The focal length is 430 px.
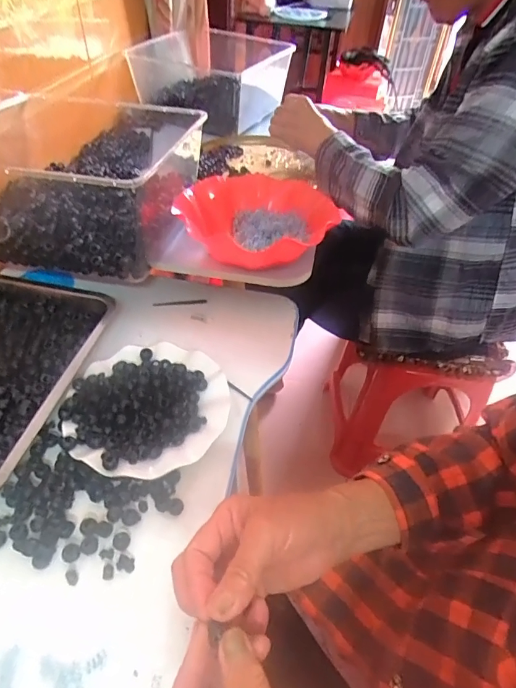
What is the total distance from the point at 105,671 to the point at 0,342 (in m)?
0.388

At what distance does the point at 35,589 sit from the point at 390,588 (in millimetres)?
330

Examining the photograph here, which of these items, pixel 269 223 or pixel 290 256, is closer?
pixel 290 256

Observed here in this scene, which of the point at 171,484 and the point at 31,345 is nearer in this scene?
the point at 171,484

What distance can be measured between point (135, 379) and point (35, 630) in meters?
0.250

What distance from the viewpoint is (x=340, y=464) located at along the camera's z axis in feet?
3.719

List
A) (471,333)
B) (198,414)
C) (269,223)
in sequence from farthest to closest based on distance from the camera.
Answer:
(471,333) → (269,223) → (198,414)

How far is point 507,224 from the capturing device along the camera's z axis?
2.181 ft

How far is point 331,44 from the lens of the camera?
1.879m

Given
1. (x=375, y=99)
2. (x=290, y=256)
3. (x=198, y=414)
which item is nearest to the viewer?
(x=198, y=414)

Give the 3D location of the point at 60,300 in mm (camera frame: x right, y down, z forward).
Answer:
(-278, -61, 598)

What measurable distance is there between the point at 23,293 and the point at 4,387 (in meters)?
0.168

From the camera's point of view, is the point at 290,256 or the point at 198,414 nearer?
the point at 198,414

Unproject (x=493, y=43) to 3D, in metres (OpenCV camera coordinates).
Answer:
(0.301, -0.384, 0.551)

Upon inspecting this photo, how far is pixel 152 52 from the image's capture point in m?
0.975

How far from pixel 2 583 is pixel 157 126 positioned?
2.978 ft

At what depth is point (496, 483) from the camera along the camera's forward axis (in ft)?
1.232

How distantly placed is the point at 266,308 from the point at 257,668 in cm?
47.0

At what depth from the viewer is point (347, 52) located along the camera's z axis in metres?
2.039

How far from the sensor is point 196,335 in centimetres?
60.8

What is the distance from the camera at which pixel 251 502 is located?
1.045 feet

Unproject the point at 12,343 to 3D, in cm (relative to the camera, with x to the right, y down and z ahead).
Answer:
(-30.8, -0.1, 53.4)

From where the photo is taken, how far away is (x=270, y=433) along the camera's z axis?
48.06 inches
